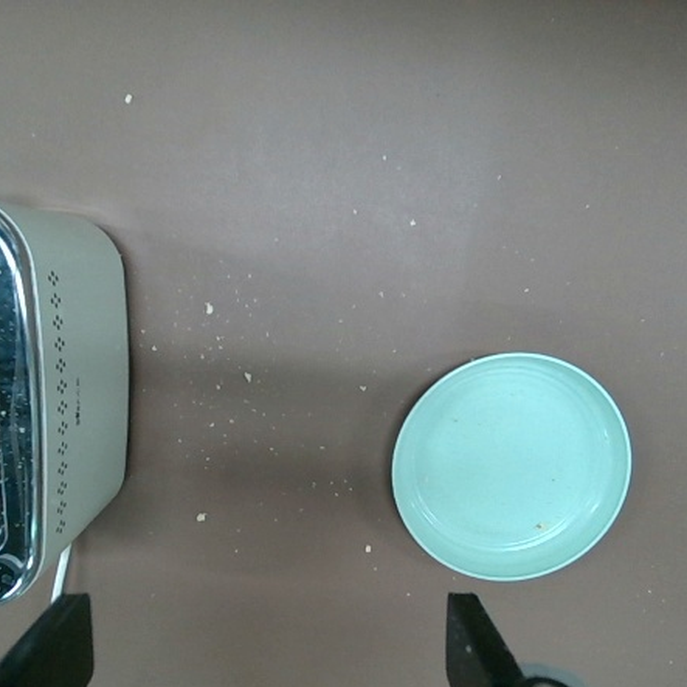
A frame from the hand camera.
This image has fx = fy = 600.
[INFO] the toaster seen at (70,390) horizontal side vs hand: Left
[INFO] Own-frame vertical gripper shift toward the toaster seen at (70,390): Up
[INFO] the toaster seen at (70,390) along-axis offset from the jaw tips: 219 millimetres
